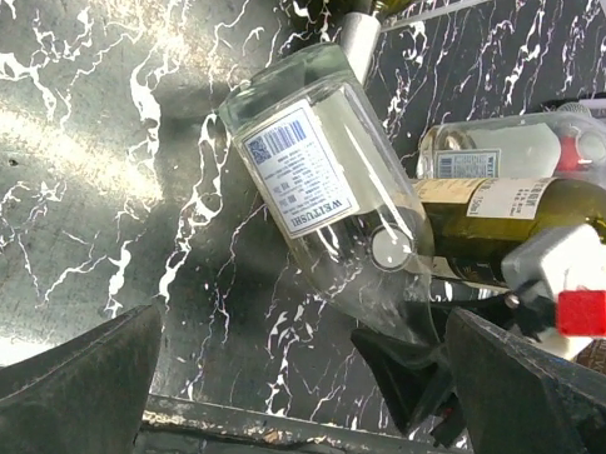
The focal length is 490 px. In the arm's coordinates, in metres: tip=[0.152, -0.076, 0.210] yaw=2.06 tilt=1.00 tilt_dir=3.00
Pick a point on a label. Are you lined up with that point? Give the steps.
Label: pixel (294, 160)
Where the gripper would land if lowered straight down: (81, 258)
Offset right in the image ≈ 0.078 m
Offset up in the image ≈ 0.057 m
Image right, in the arm's axes = (cos(yaw), sin(yaw)) = (cos(2.06), sin(2.06)) = (-0.470, 0.883)
Image up, in the arm's axes = (-sin(yaw), cos(yaw)) = (-0.883, -0.470)
Move = offset right × image right + offset up × image up = 0.078 × (-0.470, 0.883) + 0.057 × (-0.883, -0.470) = (-0.087, 0.042) m
New position = tip + move = (0.152, -0.076) + (-0.087, 0.042) = (0.065, -0.034) m
Distance to move = √((-0.087)² + 0.042²) = 0.097 m
Lined up (within 0.02 m)? 0.097 ≥ 0.02, so no
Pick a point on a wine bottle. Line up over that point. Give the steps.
Wine bottle: pixel (481, 216)
Where the gripper would land if lowered straight down: (81, 258)
Offset right in the image ≈ 0.204 m
Offset up in the image ≈ 0.026 m
Image right, in the arm's axes = (cos(yaw), sin(yaw)) = (cos(2.06), sin(2.06)) = (-0.470, 0.883)
Image up, in the arm's axes = (-sin(yaw), cos(yaw)) = (-0.883, -0.470)
Move = offset right × image right + offset up × image up = 0.204 × (-0.470, 0.883) + 0.026 × (-0.883, -0.470) = (-0.119, 0.168) m
New position = tip + move = (0.152, -0.076) + (-0.119, 0.168) = (0.033, 0.092) m
Distance to move = √((-0.119)² + 0.168²) = 0.206 m
Lined up before the move (within 0.02 m)? 0.206 ≥ 0.02, so no
